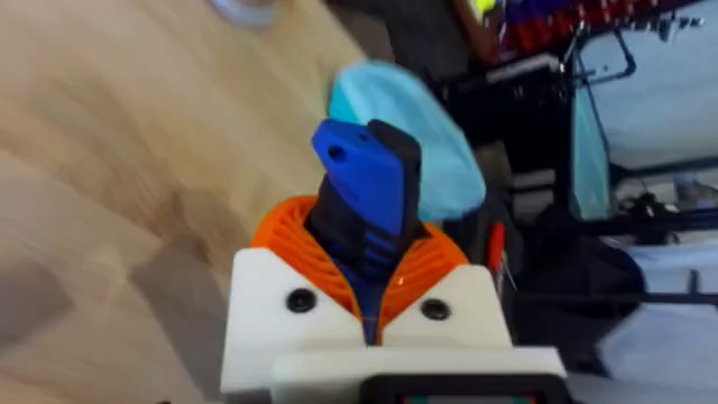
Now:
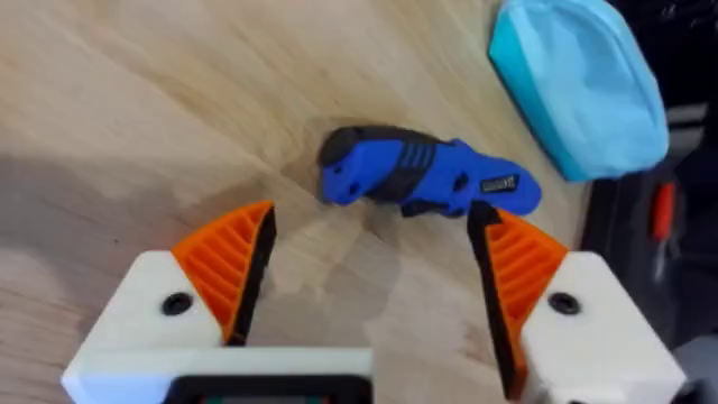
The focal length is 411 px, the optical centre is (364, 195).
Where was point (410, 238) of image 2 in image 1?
hidden
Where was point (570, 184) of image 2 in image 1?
hidden
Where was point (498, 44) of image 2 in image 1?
[334, 107]
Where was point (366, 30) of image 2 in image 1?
[202, 92]
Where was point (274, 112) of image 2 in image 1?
[102, 158]
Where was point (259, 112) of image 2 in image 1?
[85, 157]
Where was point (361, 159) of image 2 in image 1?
moved
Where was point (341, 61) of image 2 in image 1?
[176, 116]
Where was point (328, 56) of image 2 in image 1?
[161, 112]
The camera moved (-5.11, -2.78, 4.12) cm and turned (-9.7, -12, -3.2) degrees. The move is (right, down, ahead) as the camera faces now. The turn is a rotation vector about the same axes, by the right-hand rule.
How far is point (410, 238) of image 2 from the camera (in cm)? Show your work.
Match in image 1: hidden, so can't triangulate
Depth by eye ~ 28.9 cm
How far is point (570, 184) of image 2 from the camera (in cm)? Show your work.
Match in image 1: hidden, so can't triangulate
Depth by eye ~ 46.3 cm
